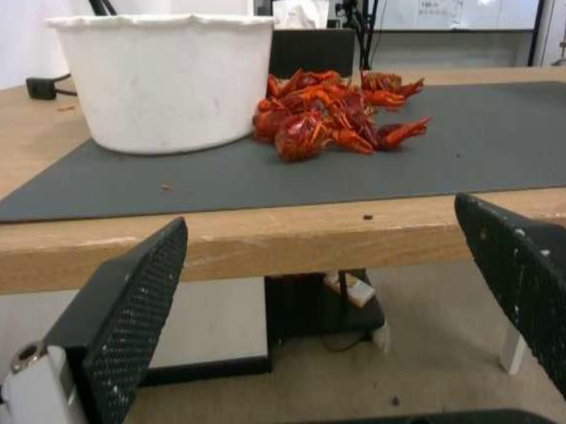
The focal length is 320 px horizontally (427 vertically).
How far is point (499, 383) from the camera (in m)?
1.055
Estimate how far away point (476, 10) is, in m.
2.594
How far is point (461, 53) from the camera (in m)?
2.943
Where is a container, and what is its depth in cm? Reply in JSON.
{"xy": [167, 83], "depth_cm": 27.3}
